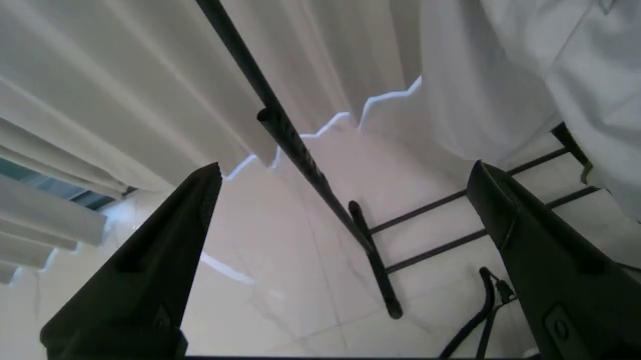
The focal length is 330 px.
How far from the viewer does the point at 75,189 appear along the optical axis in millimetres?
1428

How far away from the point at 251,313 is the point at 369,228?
0.506 meters

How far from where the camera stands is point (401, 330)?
0.966 meters

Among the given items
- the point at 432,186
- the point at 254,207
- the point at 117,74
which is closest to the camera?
the point at 117,74

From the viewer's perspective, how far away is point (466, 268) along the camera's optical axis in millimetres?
984

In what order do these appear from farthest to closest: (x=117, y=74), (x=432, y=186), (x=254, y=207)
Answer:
1. (x=254, y=207)
2. (x=432, y=186)
3. (x=117, y=74)

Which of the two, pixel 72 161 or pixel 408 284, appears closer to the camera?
pixel 408 284

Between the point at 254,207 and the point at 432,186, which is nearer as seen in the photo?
the point at 432,186

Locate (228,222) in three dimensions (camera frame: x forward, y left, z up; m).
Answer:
(1.352, 0.373, -0.171)

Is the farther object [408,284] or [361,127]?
[361,127]

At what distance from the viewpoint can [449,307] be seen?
0.952 meters

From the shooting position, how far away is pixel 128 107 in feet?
3.593

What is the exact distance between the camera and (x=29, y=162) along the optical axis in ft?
3.842

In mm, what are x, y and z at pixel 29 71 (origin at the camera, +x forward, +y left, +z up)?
(889, 797, 303)

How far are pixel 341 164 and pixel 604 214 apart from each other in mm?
841

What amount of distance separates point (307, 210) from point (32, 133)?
97.8cm

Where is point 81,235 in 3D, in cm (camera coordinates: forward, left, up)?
(144.9, 106.5, -24.4)

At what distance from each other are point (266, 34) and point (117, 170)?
83.7cm

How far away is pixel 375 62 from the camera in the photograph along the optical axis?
48.51 inches

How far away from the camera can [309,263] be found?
1.160m

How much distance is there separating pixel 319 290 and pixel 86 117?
949mm

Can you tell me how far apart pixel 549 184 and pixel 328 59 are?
32.37 inches

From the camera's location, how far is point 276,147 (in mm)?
1413
